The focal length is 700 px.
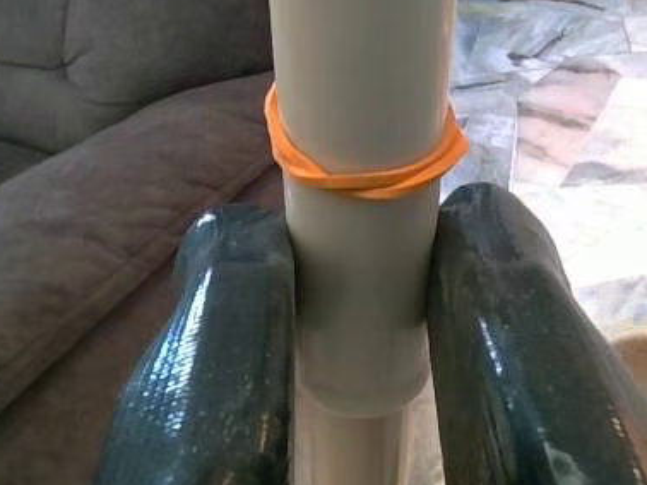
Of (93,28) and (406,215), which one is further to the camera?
(93,28)

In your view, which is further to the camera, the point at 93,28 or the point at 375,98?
the point at 93,28

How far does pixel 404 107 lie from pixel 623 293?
130.1 centimetres

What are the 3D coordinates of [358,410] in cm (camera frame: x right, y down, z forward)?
(0.5, 2.5, 10.9)

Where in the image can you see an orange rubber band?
[355,180]

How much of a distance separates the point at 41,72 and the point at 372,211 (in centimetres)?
103.8

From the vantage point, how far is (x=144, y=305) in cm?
67.8

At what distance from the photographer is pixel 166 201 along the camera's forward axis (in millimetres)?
702

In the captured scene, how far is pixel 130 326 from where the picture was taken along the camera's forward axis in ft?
2.188

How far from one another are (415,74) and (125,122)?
2.607 feet

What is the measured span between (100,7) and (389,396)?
90.7 cm

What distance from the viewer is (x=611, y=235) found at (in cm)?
139.3

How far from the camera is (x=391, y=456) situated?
121mm

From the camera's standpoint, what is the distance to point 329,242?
8.6 centimetres

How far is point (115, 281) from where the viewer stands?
63.7cm

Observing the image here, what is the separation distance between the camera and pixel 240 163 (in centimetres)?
77.5

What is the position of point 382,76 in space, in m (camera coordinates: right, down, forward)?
(0.006, -0.017, 0.072)

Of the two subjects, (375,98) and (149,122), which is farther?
(149,122)
